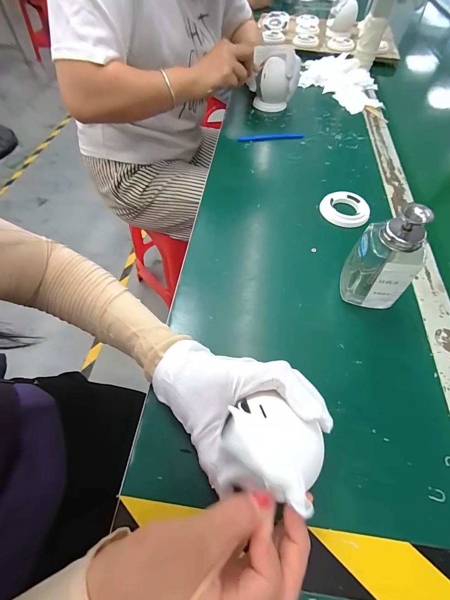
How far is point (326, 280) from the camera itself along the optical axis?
36.1 centimetres

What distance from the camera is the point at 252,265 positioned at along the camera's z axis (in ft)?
1.232

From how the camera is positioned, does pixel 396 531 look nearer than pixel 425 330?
Yes

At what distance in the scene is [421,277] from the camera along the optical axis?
0.371 m

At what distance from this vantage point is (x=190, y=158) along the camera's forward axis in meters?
0.787

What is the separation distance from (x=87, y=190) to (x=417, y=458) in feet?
6.426

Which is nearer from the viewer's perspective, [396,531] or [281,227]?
[396,531]

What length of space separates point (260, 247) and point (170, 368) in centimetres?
22.5

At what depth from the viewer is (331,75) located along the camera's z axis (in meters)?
0.713

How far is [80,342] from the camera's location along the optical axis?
1214mm

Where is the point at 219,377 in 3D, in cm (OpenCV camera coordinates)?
(-0.5, 6.1, 22.2)

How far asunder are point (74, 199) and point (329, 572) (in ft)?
6.378

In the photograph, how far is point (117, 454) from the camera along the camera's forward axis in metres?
0.447

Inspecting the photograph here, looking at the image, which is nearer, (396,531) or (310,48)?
(396,531)

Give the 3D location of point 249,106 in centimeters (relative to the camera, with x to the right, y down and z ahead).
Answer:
(5.4, -43.9, 63.7)

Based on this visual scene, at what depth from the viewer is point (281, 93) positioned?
602mm

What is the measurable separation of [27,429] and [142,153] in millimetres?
620

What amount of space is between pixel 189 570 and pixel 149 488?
0.103 meters

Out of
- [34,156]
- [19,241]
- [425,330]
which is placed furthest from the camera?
[34,156]

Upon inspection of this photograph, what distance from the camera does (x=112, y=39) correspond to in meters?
0.447

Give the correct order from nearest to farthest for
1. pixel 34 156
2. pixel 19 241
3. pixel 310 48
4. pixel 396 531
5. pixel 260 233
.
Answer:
pixel 396 531 < pixel 19 241 < pixel 260 233 < pixel 310 48 < pixel 34 156

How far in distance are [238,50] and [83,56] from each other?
0.269 m

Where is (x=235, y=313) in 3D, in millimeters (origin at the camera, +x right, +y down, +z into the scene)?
(13, 16, 337)
